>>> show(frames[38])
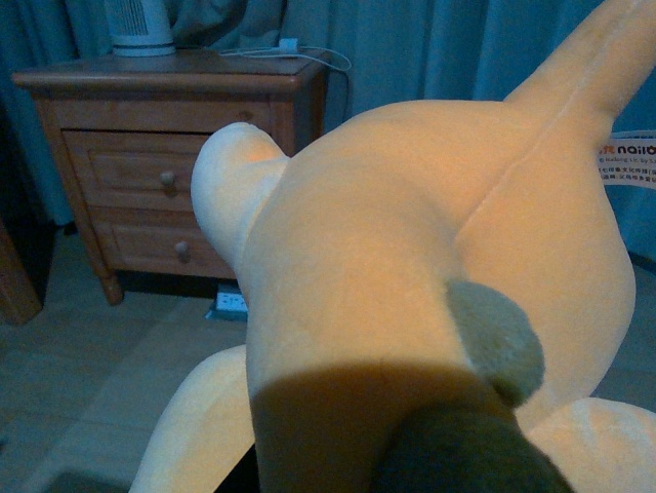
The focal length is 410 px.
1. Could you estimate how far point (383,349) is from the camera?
7.0 cm
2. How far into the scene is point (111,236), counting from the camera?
87.3 cm
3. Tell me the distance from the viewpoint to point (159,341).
84.2 cm
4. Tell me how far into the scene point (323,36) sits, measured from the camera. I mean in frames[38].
92.7 cm
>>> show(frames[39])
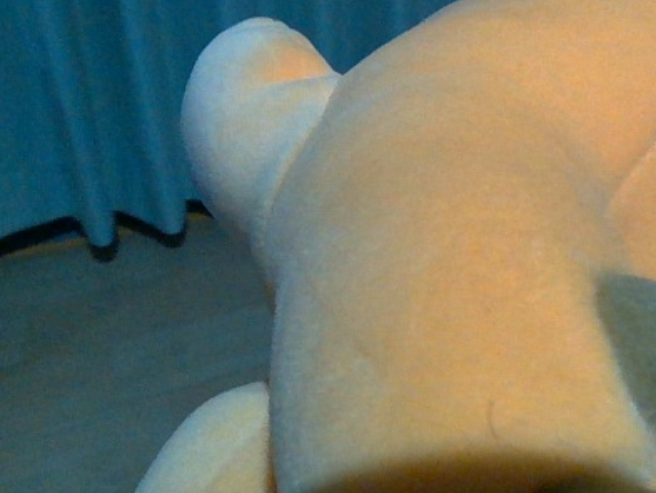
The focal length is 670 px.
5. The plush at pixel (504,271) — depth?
6.6 cm
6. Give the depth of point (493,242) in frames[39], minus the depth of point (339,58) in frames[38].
-87.3 cm
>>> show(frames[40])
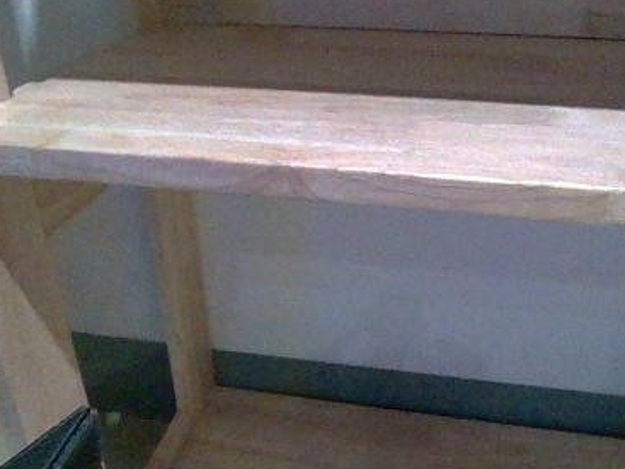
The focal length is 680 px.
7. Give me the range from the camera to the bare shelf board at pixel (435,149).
29.5 cm
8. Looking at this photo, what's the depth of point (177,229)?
64.1 cm
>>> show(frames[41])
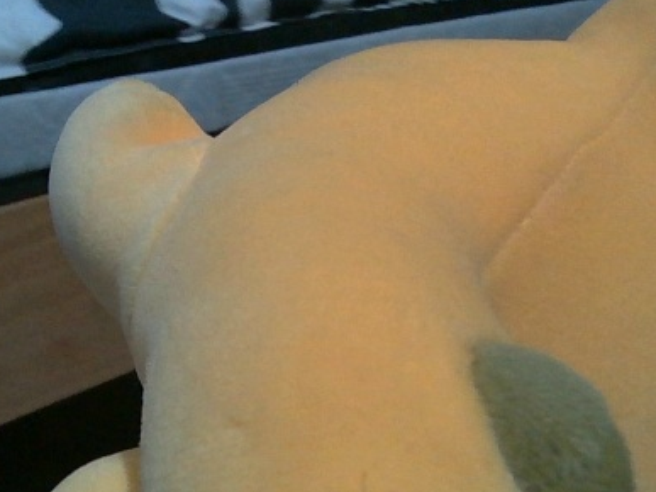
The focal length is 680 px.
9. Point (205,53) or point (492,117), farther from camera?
Point (205,53)
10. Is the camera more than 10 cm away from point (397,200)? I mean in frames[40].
Yes
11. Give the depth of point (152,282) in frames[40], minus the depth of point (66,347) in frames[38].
-13.1 cm
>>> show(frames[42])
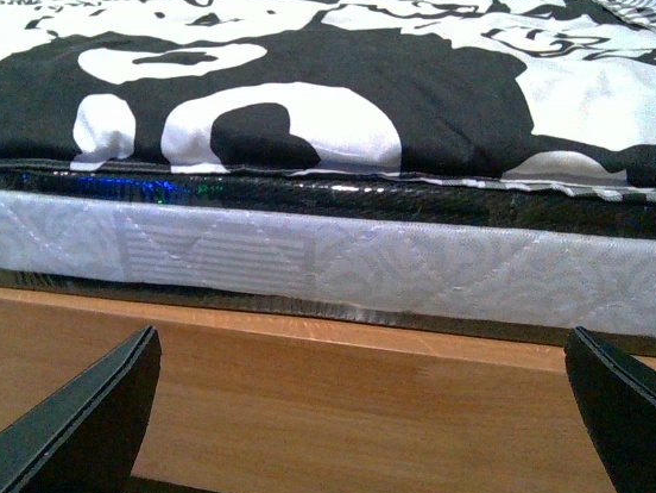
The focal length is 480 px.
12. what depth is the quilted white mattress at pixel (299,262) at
24.5 cm
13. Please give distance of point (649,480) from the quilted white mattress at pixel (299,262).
18.3 cm
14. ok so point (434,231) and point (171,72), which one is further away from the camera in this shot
Point (171,72)
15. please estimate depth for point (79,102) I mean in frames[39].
96.4 cm
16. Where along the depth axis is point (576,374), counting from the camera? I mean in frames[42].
9.5 cm
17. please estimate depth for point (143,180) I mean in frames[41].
12.5 cm
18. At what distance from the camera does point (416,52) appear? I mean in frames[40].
46.5 cm
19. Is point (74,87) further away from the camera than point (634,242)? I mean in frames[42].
Yes
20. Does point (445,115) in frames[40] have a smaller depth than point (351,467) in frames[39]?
No
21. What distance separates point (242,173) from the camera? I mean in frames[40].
28.8 cm
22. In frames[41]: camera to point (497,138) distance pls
11.6 cm
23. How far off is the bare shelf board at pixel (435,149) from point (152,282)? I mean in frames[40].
46.6 cm
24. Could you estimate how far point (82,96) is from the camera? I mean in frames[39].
96.3 cm
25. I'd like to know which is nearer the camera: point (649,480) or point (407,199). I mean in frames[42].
Point (649,480)
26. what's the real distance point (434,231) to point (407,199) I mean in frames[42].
2.1 cm
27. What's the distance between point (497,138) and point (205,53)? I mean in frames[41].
42.0 cm
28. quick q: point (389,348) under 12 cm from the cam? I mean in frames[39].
Yes
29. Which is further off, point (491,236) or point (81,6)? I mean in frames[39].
Point (81,6)
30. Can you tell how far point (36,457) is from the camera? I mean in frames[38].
64.8 cm
